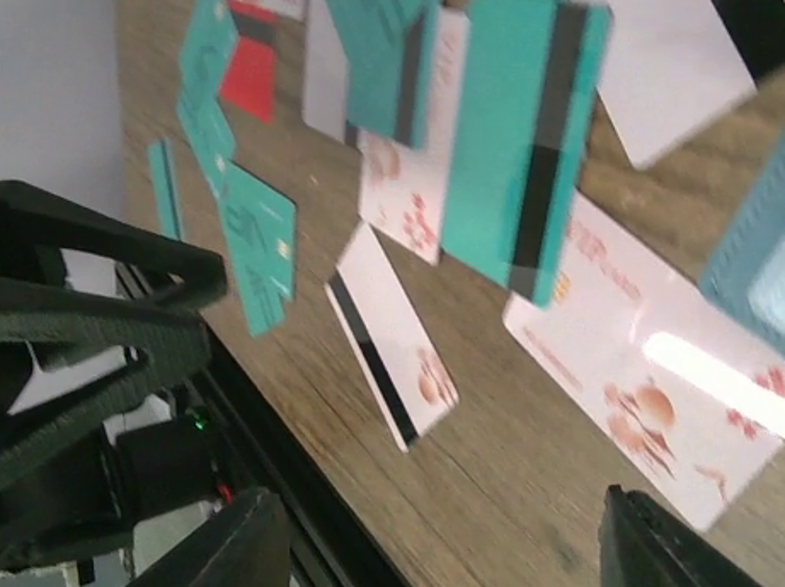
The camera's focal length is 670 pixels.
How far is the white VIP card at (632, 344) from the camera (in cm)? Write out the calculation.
Actual size: about 7.2 cm
Opposite edges: (560, 278), (763, 464)
Size in pixels = sqrt((763 - 560)^2 + (464 - 278)^2) = 275 px
Depth = focal length * actual size / size in pixels = 670 * 7.2 / 275 = 17.5 cm
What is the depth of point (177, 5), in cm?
41.3
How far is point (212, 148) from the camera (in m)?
0.40
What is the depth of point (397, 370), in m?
0.28
